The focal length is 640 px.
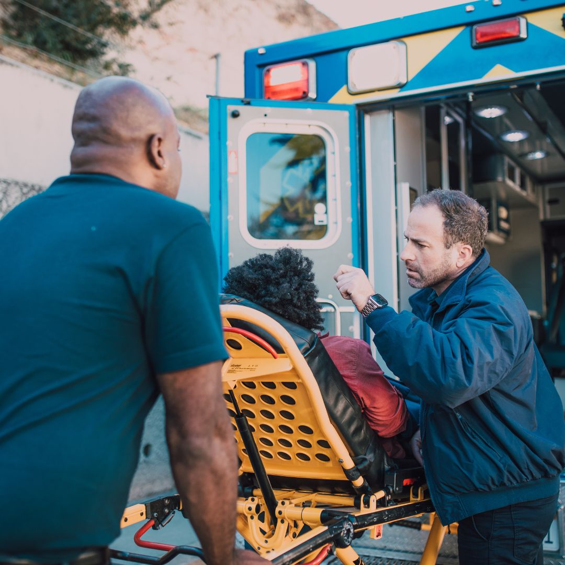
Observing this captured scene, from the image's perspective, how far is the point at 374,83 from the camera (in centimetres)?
370

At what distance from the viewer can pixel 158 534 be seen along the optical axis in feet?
13.0

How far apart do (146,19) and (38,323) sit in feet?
34.6

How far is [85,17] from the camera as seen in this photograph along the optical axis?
28.9ft

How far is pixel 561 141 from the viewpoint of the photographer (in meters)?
6.70

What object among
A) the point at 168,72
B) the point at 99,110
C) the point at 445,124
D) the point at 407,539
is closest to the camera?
the point at 99,110

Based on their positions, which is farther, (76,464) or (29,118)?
(29,118)

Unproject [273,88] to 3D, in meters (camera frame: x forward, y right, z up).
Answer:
(3.93, -0.06, 1.18)

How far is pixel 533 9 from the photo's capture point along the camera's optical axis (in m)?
3.26

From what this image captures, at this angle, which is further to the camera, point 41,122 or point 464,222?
point 41,122

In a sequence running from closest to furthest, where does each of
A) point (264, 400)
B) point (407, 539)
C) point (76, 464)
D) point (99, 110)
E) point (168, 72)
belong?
point (76, 464)
point (99, 110)
point (264, 400)
point (407, 539)
point (168, 72)

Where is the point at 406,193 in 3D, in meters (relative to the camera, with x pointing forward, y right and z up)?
(3.89, 0.75, 0.54)

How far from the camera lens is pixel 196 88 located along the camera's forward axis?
1082 cm

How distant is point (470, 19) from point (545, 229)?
6.71 meters

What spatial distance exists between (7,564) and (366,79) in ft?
10.8

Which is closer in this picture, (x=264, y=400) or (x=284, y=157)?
(x=264, y=400)

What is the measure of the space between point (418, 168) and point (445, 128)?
109cm

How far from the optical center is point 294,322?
199 cm

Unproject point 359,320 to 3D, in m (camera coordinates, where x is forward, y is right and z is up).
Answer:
(3.67, 0.44, -0.22)

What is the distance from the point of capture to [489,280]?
2135mm

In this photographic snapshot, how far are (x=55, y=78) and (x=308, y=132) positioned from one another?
305 centimetres

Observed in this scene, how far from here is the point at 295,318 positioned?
1990 mm

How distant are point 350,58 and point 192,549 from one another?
114 inches
